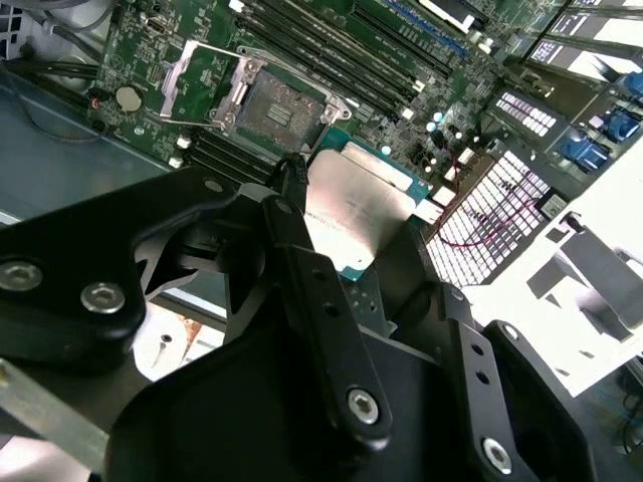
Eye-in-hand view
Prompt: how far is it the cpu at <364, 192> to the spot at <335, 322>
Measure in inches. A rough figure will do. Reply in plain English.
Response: Between the cpu at <364, 192> and the spot at <335, 322>, the distance is 3 inches.

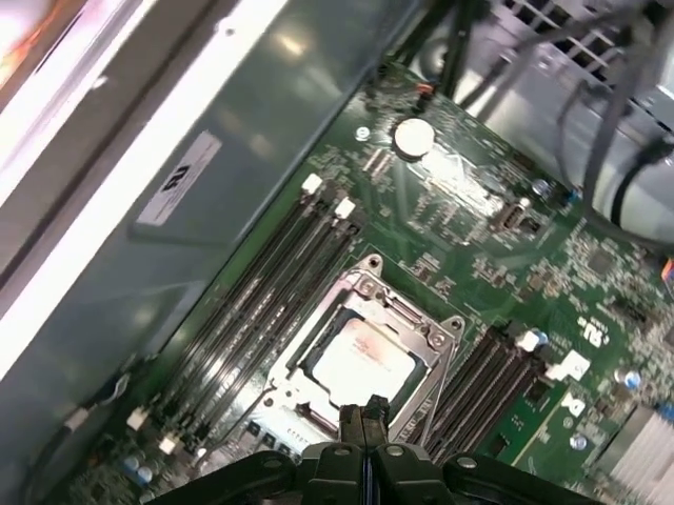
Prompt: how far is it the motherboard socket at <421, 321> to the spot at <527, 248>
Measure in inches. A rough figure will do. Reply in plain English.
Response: Between the motherboard socket at <421, 321> and the spot at <527, 248>, the distance is 3 inches.

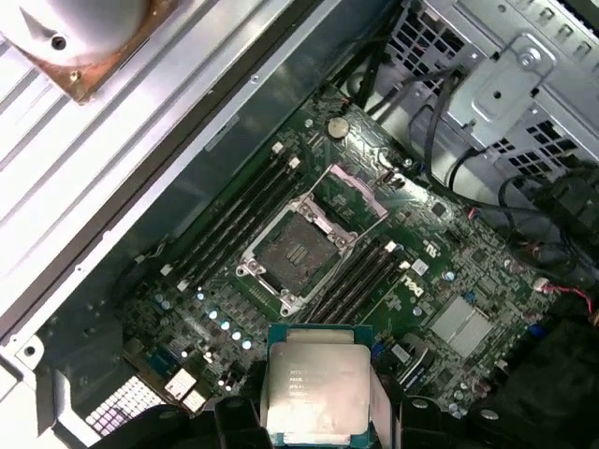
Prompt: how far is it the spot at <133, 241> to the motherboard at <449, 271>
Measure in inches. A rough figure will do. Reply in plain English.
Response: Between the spot at <133, 241> and the motherboard at <449, 271>, the distance is 11 inches.

